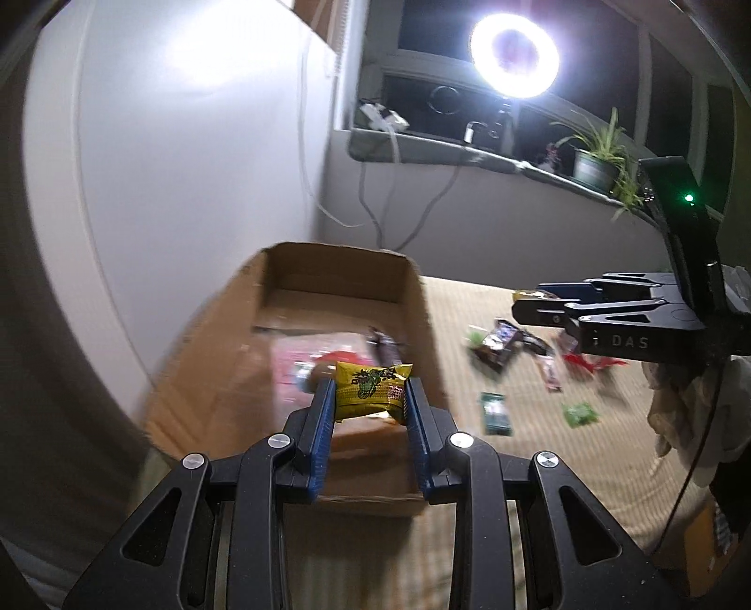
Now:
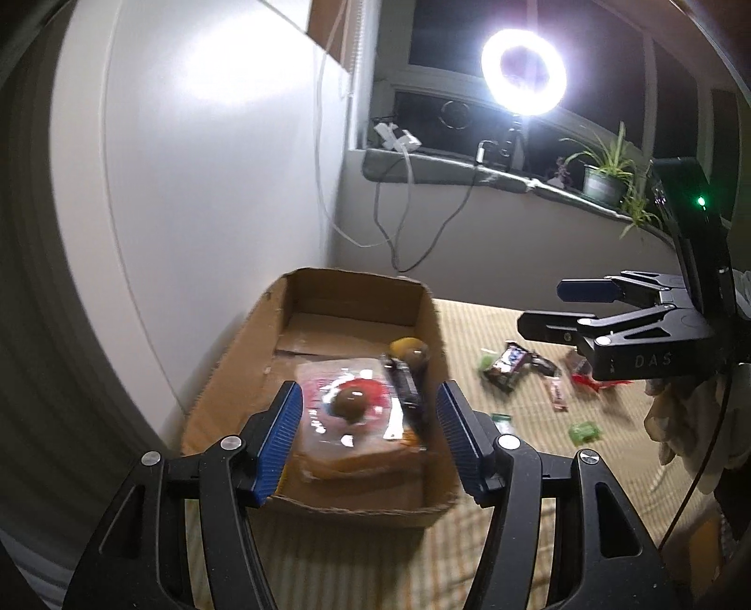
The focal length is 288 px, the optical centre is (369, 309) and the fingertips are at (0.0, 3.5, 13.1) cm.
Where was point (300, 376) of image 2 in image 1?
[276, 352]
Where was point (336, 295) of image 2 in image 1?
[317, 270]
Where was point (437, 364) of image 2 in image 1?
[423, 341]
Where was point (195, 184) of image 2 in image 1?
[171, 156]
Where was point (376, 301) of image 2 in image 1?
[359, 275]
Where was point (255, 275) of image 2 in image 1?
[234, 249]
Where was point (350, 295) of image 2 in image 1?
[332, 270]
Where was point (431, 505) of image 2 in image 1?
[416, 492]
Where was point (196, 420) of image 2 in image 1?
[163, 398]
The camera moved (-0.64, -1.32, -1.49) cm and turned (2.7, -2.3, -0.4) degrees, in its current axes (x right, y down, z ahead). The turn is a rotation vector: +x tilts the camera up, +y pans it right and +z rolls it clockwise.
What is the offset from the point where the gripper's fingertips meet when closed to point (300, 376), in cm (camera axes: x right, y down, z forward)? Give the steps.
Same point in image 1: (276, 352)
Lens distortion: too large to triangulate
Depth by eye ≈ 22.9 cm
Right of the camera ≈ -5.7 cm
Down from the camera ≈ 5.5 cm
From the fingertips = (right, down, depth) − fingertips = (-5.7, 5.5, 22.9) − (0.0, 3.5, 13.1) = (-5.7, 2.0, 9.8) cm
Would the fingertips close on that exact spot? no
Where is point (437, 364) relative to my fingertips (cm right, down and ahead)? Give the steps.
Same point in image 1: (423, 341)
Lens distortion: too large to triangulate
Depth by eye ≈ 24.0 cm
Right of the camera ≈ 5.8 cm
Down from the camera ≈ 4.7 cm
From the fingertips = (right, down, depth) − fingertips = (5.8, 4.7, 24.0) − (0.0, 3.5, 13.1) = (5.8, 1.2, 10.9) cm
Would the fingertips close on that exact spot? no
